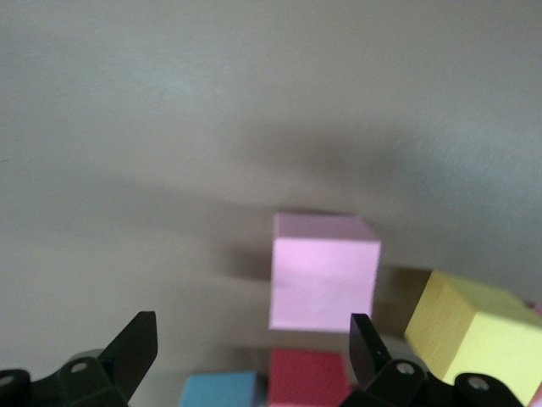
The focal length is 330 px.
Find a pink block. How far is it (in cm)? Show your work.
Position in the image: (326, 254)
Edges: (272, 270), (375, 275)
Apparent size = √((375 - 272)² + (275 - 270)²) = 103 px
Physical size ≈ 6.1 cm
Distance from the camera = focal length · physical size / apparent size = 330 · 6.1 / 103 = 19.5 cm
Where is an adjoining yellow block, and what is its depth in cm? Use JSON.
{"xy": [472, 326], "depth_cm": 20.4}
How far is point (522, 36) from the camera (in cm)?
21.4
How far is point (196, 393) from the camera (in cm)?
26.8
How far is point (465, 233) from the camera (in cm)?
25.1
